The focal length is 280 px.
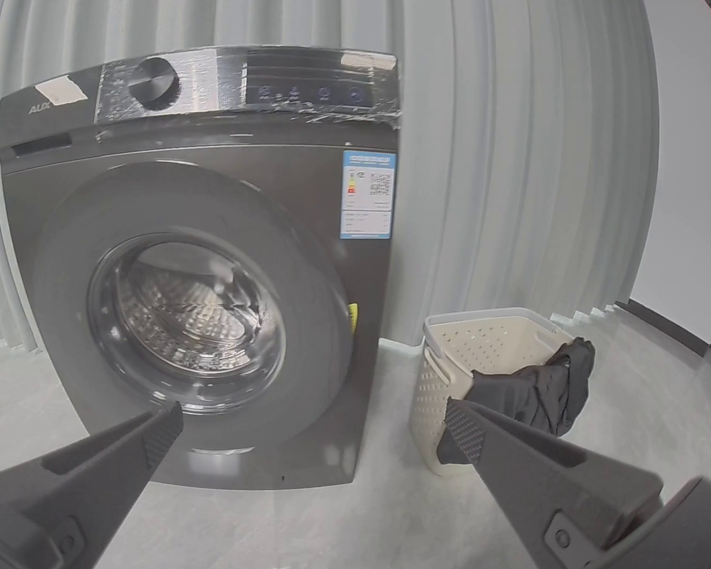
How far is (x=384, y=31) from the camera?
673 millimetres

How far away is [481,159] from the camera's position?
935 millimetres

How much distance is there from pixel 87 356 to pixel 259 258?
345 mm

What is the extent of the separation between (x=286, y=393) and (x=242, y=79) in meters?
0.42

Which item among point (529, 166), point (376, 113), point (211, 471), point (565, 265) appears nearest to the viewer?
point (376, 113)

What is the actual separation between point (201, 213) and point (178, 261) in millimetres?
98

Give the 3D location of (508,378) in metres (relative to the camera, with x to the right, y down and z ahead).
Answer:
(0.295, 0.179, 0.503)

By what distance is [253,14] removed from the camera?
1.807ft

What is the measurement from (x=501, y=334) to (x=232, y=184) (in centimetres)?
82.0

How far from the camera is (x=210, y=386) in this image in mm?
441

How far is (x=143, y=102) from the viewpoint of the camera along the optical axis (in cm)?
22.2

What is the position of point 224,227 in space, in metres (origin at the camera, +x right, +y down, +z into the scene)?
(-0.147, -0.064, 0.290)

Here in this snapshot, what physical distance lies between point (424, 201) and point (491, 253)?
0.41m

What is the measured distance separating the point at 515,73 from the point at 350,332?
1.20 m

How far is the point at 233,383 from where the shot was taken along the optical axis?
439 millimetres

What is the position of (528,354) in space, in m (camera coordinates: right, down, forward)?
(0.517, 0.208, 0.776)

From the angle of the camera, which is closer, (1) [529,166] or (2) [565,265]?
(1) [529,166]

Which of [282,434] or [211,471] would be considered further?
[211,471]

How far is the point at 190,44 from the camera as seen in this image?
1.783ft

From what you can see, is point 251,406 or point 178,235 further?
point 251,406

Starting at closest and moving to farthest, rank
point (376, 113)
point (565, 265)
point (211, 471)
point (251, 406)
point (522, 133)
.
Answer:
point (376, 113), point (251, 406), point (211, 471), point (522, 133), point (565, 265)

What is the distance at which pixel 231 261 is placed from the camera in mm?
326

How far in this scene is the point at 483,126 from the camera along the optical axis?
2.916ft
